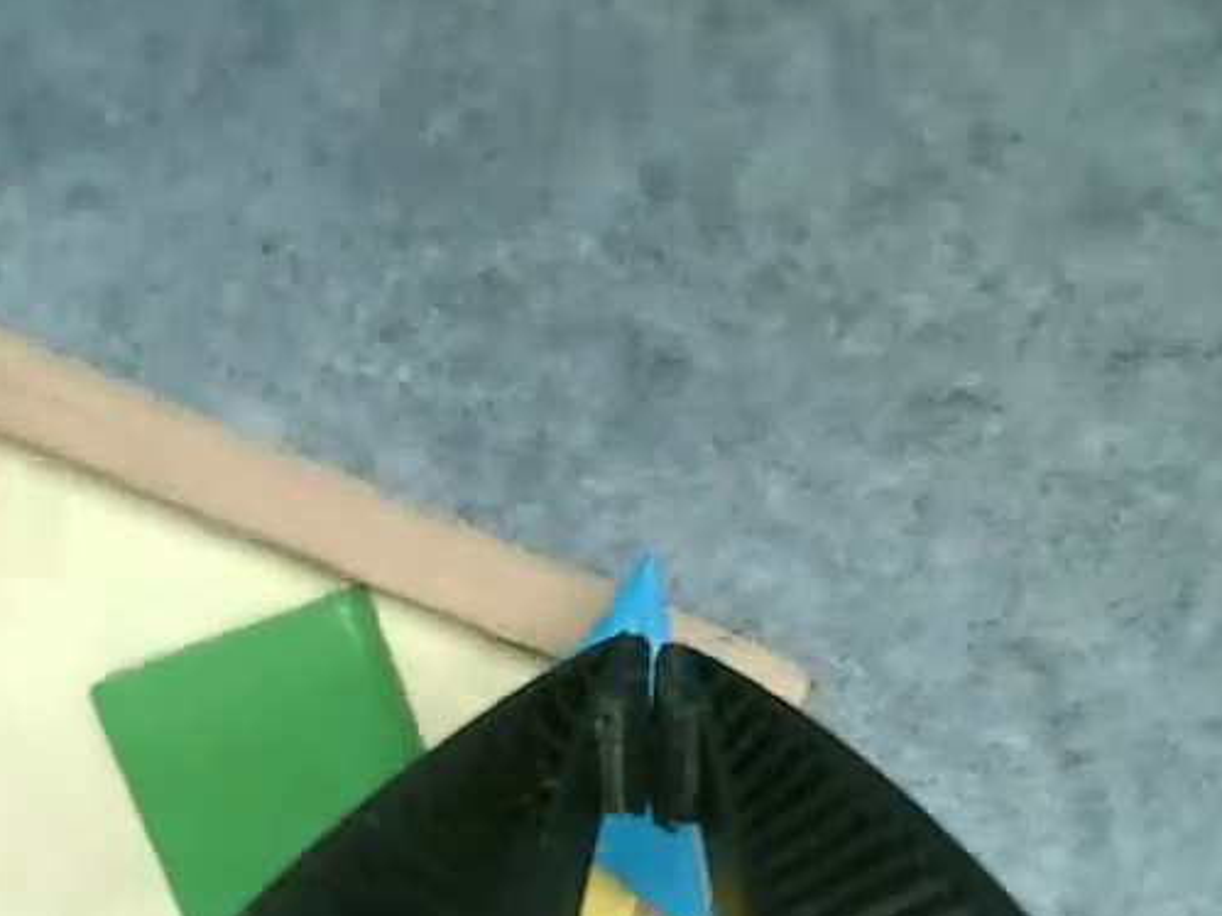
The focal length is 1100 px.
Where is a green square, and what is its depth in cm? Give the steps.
Position in the image: (248, 735)
Endpoints: (141, 810), (410, 710)
Span in pixels = sqrt((410 - 141)**2 + (810 - 710)**2) = 287 px
Real span ~ 3.6 cm
Distance = focal length * real span / span in pixels = 1100 * 3.6 / 287 = 13.8 cm
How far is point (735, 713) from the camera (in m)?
0.11
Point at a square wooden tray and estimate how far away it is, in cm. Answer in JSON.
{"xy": [96, 527], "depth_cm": 14.5}
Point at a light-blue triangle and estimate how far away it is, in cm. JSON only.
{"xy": [657, 863], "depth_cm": 14.1}
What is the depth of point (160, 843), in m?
0.14
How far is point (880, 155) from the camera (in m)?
0.14
